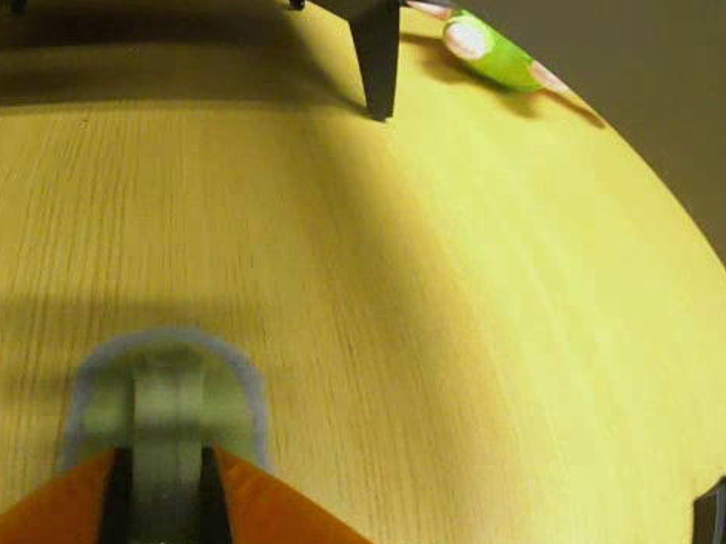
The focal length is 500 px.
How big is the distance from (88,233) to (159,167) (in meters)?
0.073

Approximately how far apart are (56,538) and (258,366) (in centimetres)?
13.0

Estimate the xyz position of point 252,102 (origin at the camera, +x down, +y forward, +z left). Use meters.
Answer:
(-0.145, 0.352, 0.076)

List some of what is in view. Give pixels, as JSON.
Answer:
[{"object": "green toy", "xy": [490, 51]}]

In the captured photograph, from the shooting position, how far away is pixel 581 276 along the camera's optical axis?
319 mm

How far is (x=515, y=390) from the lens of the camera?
24.1 cm

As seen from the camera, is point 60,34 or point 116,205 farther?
point 60,34

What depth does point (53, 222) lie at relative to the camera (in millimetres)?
225

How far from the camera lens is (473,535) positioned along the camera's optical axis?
0.604ft

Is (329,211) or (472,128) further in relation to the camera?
(472,128)

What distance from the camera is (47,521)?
8.9 cm

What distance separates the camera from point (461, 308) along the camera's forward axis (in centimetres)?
26.7

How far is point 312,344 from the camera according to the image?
0.225 meters

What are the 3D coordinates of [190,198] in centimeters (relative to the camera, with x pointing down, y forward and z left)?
(-4.7, 26.5, 9.4)

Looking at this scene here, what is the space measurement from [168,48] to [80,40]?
89mm

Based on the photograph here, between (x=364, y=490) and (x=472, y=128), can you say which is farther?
(x=472, y=128)

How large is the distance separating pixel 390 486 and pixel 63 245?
0.657 feet

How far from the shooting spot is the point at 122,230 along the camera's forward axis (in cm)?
23.6
